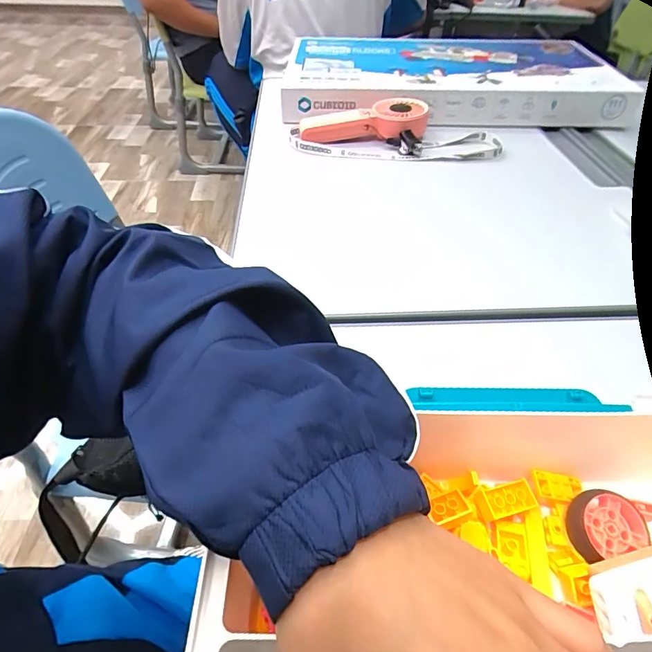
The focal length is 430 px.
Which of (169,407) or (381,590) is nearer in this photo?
(381,590)

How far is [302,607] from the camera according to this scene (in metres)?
0.132

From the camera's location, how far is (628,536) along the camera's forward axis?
23.6 centimetres

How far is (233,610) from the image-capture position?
6.45 inches

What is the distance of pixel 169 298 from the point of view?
0.699 ft

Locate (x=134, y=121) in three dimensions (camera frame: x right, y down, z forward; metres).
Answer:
(-1.023, -1.092, 2.322)

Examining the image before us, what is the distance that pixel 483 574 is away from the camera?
0.151m

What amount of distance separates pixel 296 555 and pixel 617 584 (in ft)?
0.558

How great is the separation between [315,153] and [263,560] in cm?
57.2

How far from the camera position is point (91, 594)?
0.332 meters

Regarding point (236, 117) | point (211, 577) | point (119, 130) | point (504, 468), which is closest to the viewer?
point (211, 577)

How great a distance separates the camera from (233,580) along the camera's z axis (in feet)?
0.555

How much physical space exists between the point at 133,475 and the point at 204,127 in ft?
6.698

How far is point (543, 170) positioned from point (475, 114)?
144mm

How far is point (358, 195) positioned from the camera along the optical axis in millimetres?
687

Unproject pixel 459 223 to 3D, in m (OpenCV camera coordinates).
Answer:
(0.216, -0.166, 0.706)

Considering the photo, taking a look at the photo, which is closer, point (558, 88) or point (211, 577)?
point (211, 577)

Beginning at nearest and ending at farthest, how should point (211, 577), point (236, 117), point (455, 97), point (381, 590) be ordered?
point (381, 590) < point (211, 577) < point (455, 97) < point (236, 117)

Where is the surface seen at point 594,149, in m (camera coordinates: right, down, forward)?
(0.439, -0.289, 0.713)

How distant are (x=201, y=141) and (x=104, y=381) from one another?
2.146 m

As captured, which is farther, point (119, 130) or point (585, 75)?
point (119, 130)

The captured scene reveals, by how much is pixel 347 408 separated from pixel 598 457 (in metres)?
0.194

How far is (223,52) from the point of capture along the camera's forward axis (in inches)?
50.40
